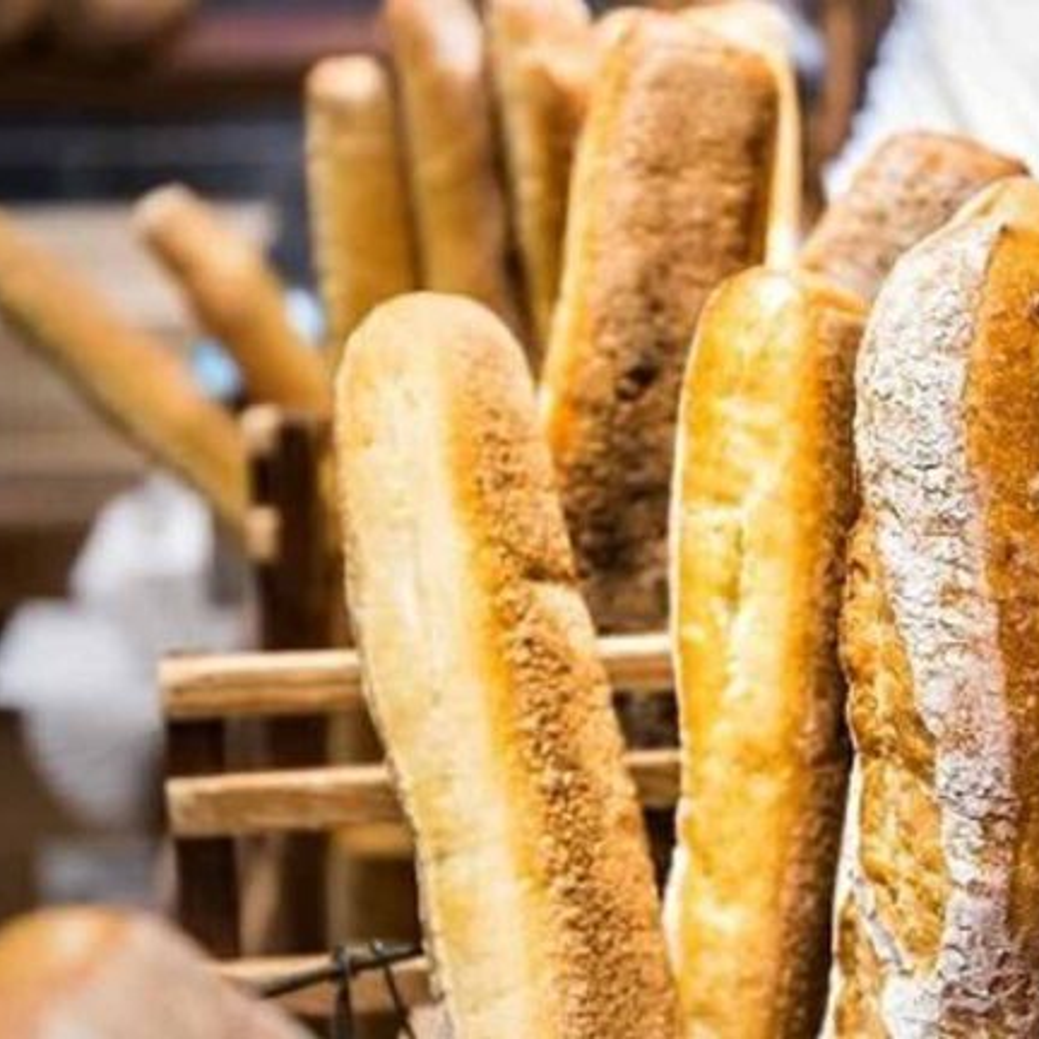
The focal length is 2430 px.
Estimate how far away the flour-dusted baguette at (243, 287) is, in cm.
179.6
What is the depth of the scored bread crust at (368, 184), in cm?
157.7
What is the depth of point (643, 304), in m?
1.15
